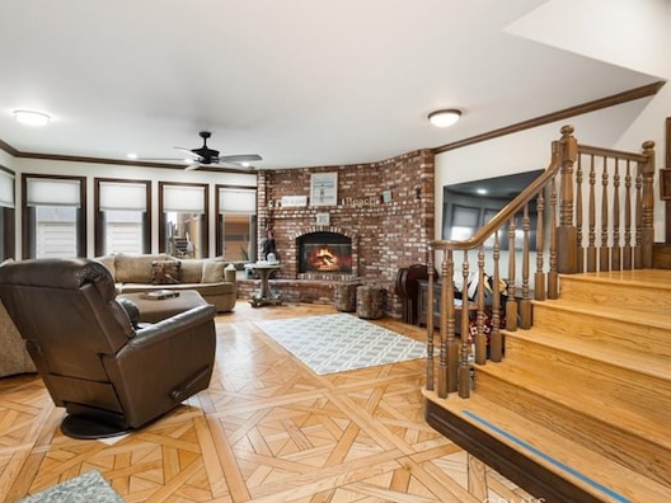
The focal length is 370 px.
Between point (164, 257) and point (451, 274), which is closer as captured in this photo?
point (451, 274)

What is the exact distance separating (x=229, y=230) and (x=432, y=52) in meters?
5.41

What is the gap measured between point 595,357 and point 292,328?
3.50 meters

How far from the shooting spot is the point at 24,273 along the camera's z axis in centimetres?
191

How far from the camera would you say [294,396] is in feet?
9.36

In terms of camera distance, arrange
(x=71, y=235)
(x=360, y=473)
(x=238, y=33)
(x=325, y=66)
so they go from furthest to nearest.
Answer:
(x=71, y=235), (x=325, y=66), (x=238, y=33), (x=360, y=473)

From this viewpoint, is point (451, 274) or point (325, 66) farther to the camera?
point (325, 66)

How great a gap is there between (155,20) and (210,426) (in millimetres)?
2532

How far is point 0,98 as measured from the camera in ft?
10.9

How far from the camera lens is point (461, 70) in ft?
9.59

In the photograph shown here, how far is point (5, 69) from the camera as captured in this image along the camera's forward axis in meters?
2.74

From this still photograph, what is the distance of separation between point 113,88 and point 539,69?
3509mm

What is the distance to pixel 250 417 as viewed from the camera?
251cm

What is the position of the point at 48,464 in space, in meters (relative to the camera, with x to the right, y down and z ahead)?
(-1.53, 1.14, 1.93)

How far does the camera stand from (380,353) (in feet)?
12.8

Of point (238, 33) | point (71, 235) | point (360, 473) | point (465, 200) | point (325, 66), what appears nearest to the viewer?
point (360, 473)

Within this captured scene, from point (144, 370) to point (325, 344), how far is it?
2.34m

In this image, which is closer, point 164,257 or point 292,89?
point 292,89

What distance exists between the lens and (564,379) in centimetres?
216

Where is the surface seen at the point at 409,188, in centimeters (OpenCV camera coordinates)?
(114, -98, 582)

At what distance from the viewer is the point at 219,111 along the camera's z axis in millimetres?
3756

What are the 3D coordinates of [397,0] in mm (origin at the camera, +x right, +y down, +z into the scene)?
(333, -1374, 2032)

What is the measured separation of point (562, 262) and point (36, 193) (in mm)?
7083
